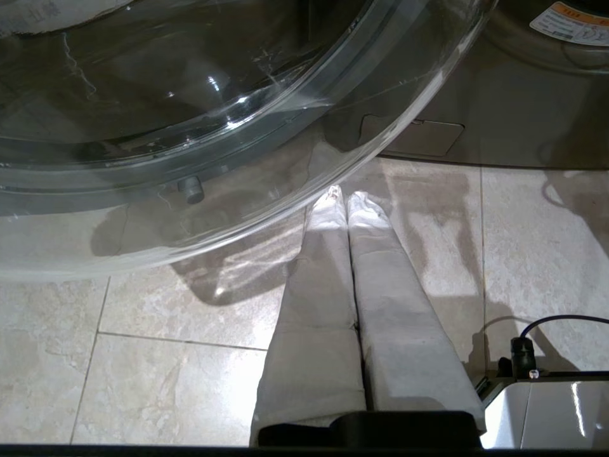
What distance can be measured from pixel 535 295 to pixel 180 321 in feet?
2.109

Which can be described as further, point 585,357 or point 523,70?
point 585,357

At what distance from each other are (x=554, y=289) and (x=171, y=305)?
27.46 inches

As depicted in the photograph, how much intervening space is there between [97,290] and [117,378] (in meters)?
0.160

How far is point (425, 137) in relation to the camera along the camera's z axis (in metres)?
0.735

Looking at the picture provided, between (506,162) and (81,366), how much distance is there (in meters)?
0.859

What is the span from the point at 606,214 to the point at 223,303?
0.758 metres

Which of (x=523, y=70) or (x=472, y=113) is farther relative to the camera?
(x=472, y=113)

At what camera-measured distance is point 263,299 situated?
0.738 m

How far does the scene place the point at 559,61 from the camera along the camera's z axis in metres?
0.542

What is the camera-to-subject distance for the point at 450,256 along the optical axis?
2.526ft

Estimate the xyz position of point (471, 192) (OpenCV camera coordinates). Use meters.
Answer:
(0.327, -0.072, 0.812)

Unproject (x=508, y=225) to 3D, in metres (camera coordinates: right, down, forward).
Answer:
(0.392, -0.005, 0.790)

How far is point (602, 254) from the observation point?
773mm

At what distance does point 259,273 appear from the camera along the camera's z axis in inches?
29.63

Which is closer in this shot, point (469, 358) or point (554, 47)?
point (554, 47)

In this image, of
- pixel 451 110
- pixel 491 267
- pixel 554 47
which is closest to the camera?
pixel 554 47

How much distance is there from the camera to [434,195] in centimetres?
80.9

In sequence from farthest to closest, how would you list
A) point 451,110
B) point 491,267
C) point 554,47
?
point 491,267 → point 451,110 → point 554,47

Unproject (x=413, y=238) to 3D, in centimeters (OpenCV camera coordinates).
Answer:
(20.4, 1.9, 77.9)

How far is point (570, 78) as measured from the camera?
0.562m

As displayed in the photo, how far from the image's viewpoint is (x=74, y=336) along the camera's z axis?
2.328ft

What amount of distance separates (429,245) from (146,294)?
0.526 metres
